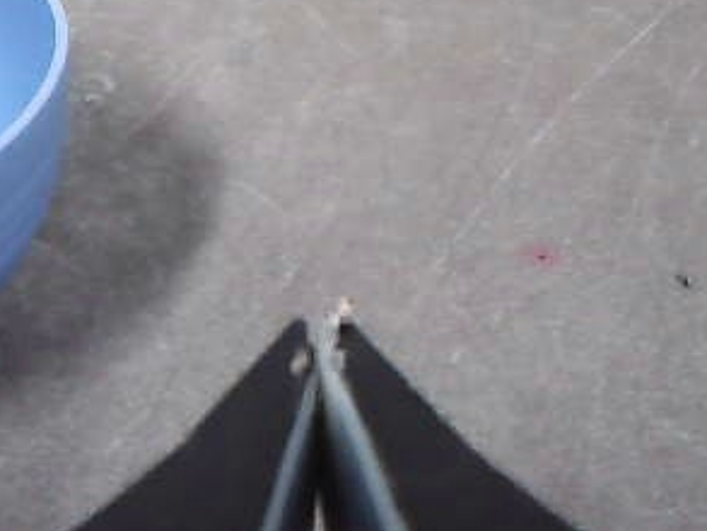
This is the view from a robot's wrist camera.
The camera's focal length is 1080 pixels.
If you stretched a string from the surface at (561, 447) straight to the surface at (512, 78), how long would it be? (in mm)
My estimate is 148 mm.

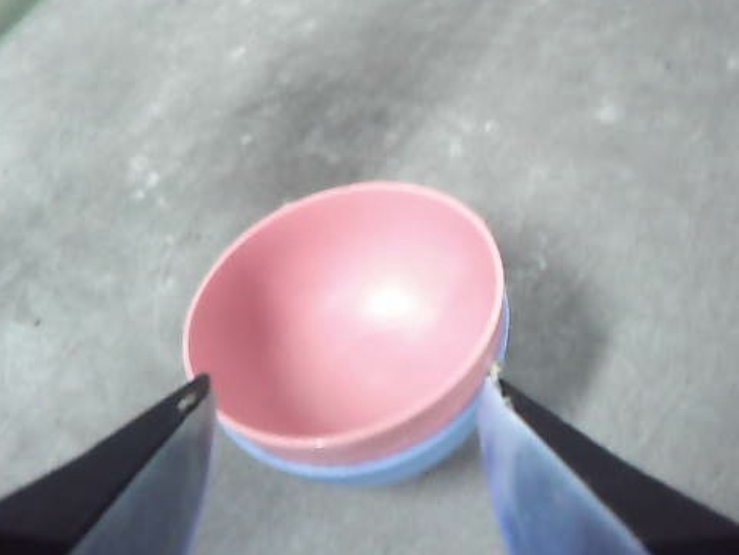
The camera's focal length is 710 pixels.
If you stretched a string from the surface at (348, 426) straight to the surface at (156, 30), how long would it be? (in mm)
My estimate is 474 mm.

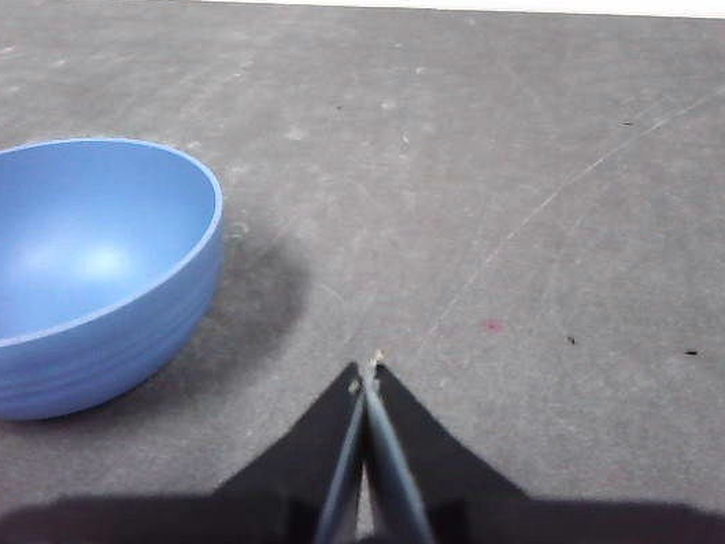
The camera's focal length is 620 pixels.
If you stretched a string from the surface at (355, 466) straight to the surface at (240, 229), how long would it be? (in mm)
My estimate is 276 mm.

